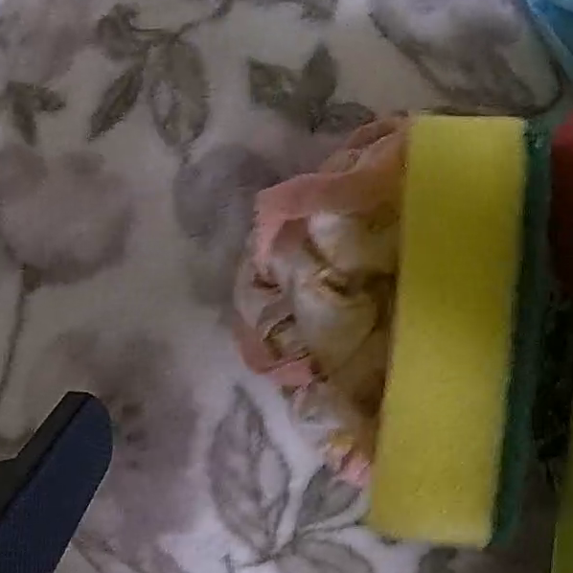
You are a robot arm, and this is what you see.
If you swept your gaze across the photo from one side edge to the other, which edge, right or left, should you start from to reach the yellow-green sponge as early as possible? right
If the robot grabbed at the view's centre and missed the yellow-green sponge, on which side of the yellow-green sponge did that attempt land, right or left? left
